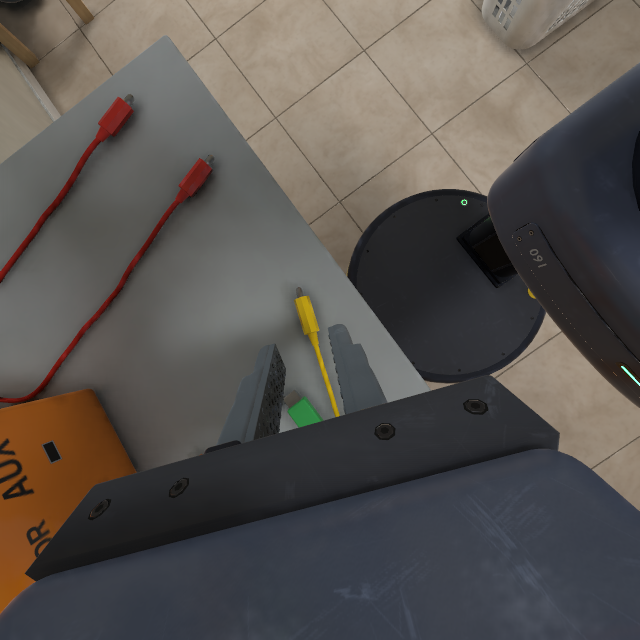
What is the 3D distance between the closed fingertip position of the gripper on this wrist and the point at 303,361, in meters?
0.061

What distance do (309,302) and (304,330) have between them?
2.3 centimetres

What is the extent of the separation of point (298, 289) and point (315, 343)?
0.046 meters

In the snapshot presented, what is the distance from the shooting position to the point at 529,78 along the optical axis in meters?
0.999

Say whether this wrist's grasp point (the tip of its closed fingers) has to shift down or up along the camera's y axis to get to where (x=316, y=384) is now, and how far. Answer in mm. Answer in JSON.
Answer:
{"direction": "down", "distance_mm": 36}

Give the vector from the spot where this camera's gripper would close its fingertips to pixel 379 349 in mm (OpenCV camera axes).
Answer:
(58, 7, 54)

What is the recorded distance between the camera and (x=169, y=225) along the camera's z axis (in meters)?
0.226

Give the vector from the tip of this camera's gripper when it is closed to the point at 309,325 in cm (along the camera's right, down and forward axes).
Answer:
(0.0, -1.3, 4.6)

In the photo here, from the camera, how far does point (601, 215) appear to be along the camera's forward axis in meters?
0.164

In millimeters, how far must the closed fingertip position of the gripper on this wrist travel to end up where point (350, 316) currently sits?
69

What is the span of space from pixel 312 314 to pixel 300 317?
10 millimetres

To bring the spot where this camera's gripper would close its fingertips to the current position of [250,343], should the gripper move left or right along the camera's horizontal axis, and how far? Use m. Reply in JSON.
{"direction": "left", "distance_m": 0.051}

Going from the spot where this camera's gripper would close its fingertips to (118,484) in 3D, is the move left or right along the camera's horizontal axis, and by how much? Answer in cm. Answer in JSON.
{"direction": "left", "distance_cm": 4.5}

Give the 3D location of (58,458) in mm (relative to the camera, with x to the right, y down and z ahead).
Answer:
(-179, 95, 173)

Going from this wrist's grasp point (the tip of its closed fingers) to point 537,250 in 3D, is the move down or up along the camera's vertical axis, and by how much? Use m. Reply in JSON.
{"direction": "up", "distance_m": 0.073}

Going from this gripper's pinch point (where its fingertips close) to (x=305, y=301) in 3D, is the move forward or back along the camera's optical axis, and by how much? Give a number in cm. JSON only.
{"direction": "forward", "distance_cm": 4.8}

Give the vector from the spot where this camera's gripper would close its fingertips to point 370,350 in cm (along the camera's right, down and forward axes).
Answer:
(5.0, 0.8, 5.5)

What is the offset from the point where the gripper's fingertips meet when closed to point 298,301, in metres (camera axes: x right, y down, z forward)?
(-0.009, -0.032, 0.048)

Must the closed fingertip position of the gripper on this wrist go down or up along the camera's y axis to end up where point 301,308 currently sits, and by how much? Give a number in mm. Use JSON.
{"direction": "up", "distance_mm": 27}

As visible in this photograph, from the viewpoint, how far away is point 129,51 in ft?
3.684
